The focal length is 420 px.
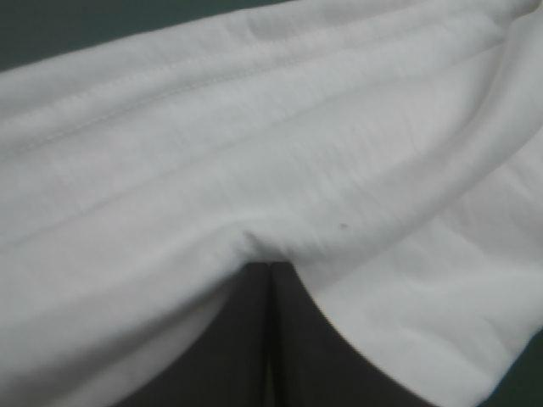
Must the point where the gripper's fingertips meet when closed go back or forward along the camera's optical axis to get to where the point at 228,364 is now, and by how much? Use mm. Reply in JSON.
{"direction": "back", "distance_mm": 50}

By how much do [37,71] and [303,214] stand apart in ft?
0.268

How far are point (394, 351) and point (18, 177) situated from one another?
118 millimetres

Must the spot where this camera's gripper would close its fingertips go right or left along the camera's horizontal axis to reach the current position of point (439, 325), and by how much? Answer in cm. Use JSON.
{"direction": "right", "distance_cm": 5.4}

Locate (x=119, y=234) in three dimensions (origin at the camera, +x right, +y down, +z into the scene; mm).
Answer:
(-39, 14, 110)

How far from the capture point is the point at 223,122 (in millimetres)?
125

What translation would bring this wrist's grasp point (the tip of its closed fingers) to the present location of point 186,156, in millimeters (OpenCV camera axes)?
(-25, -39, 1)

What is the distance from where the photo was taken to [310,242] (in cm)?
12.5

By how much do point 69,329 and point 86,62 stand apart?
0.226 feet

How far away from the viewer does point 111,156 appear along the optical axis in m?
0.113

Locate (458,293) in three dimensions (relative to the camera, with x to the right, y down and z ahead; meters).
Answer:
(0.065, 0.038, 0.145)

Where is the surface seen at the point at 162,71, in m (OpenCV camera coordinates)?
(-0.031, -0.032, 0.122)

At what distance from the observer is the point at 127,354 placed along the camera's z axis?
0.107 m

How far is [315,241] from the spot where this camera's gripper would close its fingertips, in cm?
2.0

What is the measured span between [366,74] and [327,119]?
0.025 m

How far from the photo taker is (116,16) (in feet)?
0.391

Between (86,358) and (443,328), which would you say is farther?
(443,328)

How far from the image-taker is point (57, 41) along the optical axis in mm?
112

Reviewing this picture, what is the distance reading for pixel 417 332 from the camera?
13.6 centimetres

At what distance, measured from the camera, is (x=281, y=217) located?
4.93 inches

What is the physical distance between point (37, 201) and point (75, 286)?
2.3cm

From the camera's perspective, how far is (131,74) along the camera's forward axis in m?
0.119

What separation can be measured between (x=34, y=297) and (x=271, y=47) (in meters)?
0.098
